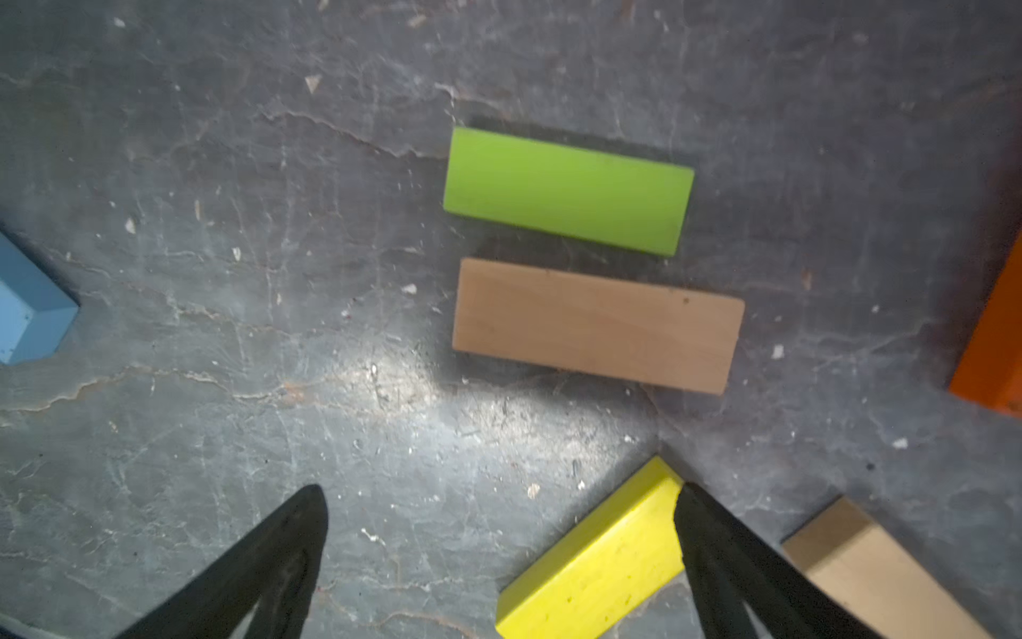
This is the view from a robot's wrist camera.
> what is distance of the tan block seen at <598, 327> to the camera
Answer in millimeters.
roughly 119 millimeters
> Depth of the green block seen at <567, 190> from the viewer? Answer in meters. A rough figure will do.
roughly 0.12 meters
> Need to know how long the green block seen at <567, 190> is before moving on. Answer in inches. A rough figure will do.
roughly 3 inches
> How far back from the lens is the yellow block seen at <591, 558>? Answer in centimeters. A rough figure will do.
roughly 13 centimeters
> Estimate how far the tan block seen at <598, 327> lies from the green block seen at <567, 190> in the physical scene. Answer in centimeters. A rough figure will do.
roughly 4 centimeters
